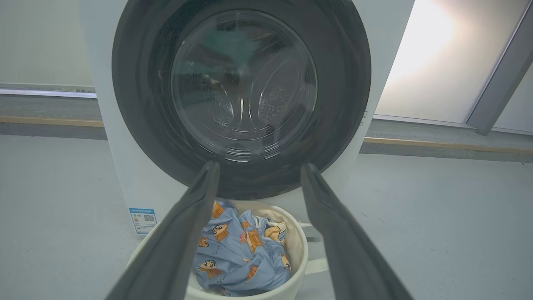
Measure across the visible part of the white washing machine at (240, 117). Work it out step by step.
True span ≈ 58.3 cm
Edge pixels: (102, 117), (371, 117)
Apparent span = 371 - 102 = 269 px
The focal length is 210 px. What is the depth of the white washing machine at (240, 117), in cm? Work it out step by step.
Depth = focal length × true span / apparent span = 210 × 58.3 / 269 = 45.5 cm
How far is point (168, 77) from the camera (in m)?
0.39
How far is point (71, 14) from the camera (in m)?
1.01
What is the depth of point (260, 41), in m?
0.39
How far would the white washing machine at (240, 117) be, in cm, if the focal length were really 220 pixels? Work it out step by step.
Depth = focal length × true span / apparent span = 220 × 58.3 / 269 = 47.7 cm
